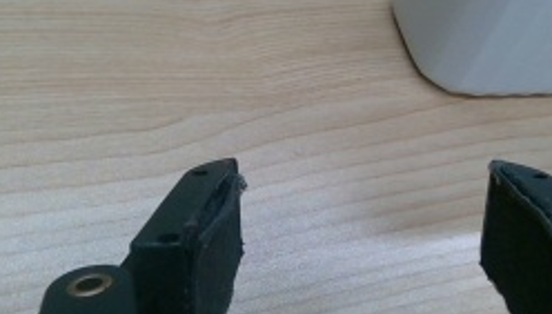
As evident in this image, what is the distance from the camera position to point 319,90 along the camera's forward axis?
0.184m

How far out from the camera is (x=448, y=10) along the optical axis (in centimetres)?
16.6

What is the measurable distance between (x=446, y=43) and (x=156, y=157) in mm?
110

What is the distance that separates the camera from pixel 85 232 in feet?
0.468

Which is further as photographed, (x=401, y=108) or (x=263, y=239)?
(x=401, y=108)

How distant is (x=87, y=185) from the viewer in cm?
15.1

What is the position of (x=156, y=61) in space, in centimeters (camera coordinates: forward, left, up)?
(18.4, 4.3, 3.5)

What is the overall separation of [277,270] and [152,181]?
0.048 m

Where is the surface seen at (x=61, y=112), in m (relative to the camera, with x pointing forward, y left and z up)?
(0.166, 0.071, 0.015)

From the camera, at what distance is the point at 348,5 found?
0.215 m

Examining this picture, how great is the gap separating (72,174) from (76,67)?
0.148ft

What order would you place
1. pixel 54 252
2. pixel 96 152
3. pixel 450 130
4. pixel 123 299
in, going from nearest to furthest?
pixel 123 299, pixel 54 252, pixel 96 152, pixel 450 130

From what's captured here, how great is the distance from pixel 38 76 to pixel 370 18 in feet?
0.436

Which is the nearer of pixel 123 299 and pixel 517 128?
pixel 123 299

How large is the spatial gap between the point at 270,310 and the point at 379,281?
34 mm

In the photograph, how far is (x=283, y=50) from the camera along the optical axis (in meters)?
0.194

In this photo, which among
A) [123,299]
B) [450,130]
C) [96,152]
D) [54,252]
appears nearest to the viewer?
[123,299]

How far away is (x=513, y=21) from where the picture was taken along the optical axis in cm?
15.5

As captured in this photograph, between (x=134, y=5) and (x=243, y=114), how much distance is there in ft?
0.228

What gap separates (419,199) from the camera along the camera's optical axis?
0.524ft

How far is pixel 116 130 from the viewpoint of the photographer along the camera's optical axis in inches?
6.47

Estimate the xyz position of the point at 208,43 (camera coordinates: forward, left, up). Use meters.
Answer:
(0.192, 0.026, 0.044)

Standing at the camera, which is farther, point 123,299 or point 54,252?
point 54,252
